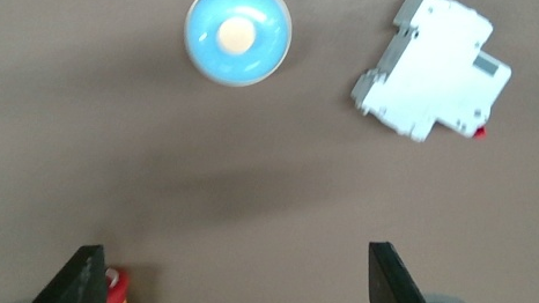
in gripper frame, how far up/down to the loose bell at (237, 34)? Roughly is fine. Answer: up by 8 cm
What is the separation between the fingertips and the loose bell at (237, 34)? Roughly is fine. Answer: 12 cm
